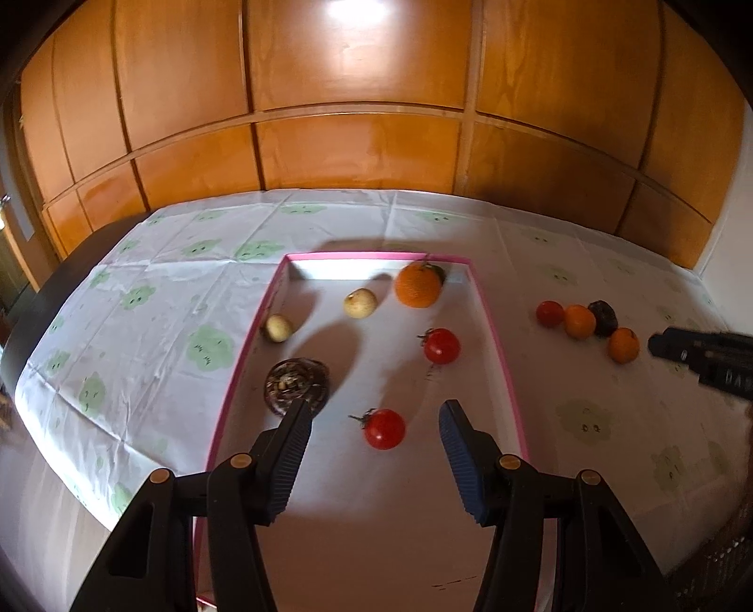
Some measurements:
If you cropped inward from the left edge of this photo, which would be cut off first, the red tomato at pixel (440,345) or the dark round fruit at pixel (605,315)?
[A] the red tomato [B] the dark round fruit

[A] the red tomato

If this image were projected onto a see-through screen, is the dark round fruit at pixel (605,315) on the left or right for viewers behind the screen?
[A] right [B] left

[B] left

